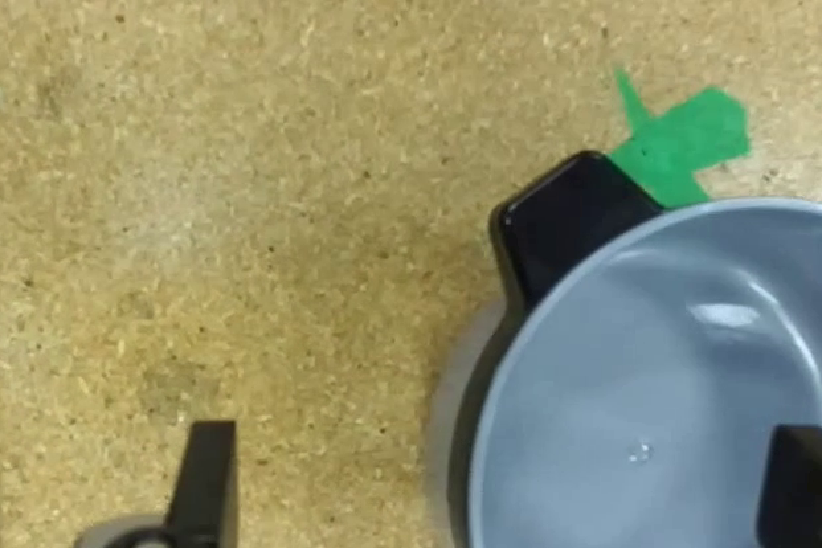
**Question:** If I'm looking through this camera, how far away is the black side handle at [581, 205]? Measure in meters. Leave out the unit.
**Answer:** 0.248

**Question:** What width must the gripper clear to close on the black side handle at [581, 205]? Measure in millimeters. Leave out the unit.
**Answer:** 23

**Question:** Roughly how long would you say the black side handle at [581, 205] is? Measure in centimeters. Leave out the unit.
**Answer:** 4.0

